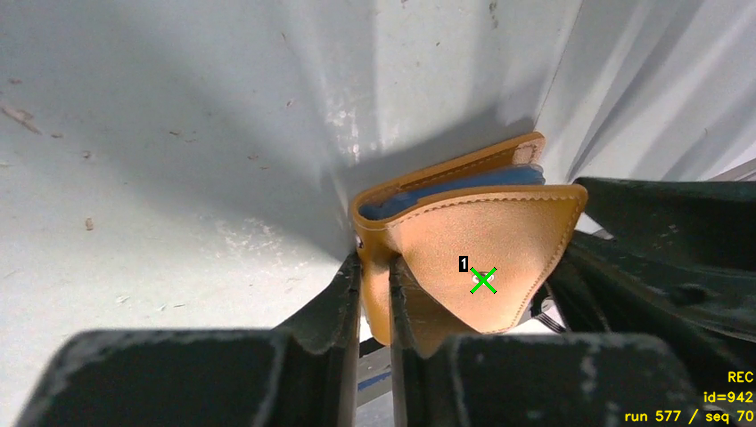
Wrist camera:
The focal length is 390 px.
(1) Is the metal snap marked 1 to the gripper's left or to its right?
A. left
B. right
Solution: B
